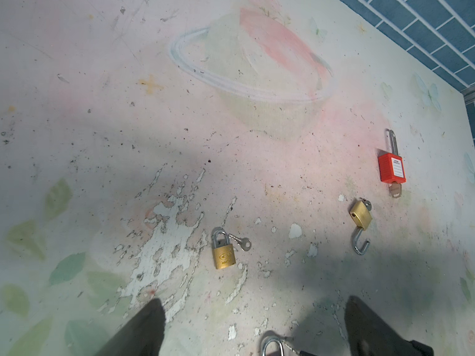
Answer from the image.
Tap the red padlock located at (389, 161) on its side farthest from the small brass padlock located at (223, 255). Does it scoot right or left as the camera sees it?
left
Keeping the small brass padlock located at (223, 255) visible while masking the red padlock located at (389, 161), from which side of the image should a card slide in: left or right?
right
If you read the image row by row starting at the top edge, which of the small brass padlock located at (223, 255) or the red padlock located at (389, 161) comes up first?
the red padlock
